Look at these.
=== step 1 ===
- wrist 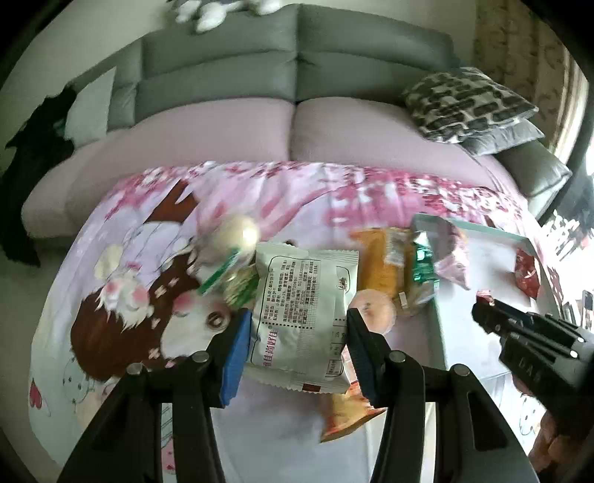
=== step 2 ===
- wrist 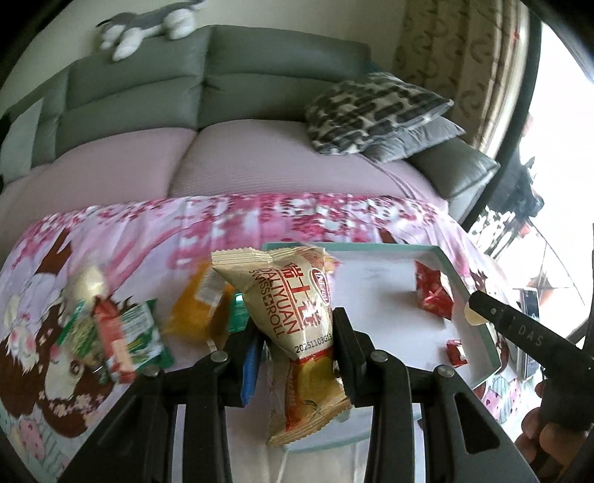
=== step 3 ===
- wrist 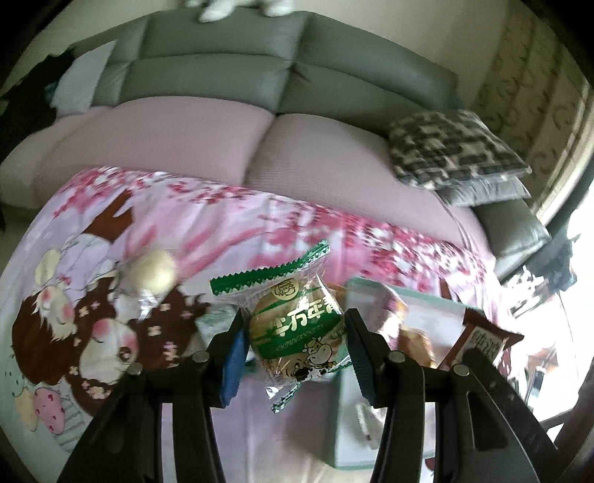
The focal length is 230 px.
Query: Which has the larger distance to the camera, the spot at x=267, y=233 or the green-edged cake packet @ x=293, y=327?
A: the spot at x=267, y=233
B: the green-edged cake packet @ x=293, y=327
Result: A
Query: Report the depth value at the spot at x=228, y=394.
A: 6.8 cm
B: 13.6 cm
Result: A
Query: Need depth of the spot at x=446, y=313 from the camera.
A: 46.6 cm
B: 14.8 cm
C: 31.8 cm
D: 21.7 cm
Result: C
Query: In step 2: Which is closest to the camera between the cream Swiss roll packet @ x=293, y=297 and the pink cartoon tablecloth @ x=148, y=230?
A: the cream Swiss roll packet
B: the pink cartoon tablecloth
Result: A
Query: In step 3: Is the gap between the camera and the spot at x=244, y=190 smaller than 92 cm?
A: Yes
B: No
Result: A
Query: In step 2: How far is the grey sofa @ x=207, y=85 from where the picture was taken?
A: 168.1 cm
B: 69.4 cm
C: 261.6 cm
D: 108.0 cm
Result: B
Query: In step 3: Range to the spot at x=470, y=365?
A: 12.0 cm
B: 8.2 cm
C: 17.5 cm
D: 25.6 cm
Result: A
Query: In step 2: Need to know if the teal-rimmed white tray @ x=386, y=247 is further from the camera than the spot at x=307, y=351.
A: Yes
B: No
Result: A
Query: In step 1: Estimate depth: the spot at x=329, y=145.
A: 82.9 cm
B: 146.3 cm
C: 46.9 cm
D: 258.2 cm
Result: C
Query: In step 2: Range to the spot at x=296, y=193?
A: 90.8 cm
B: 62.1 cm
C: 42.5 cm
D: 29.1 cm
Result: C
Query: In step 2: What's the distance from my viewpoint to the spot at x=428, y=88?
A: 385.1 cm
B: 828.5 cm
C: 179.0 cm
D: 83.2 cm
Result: D
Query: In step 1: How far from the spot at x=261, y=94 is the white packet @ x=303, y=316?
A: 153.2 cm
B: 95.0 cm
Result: B
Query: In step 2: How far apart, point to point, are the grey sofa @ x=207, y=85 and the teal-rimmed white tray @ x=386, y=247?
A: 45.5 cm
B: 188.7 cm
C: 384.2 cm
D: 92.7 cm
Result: D
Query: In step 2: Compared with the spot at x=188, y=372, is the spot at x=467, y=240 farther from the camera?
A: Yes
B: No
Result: A
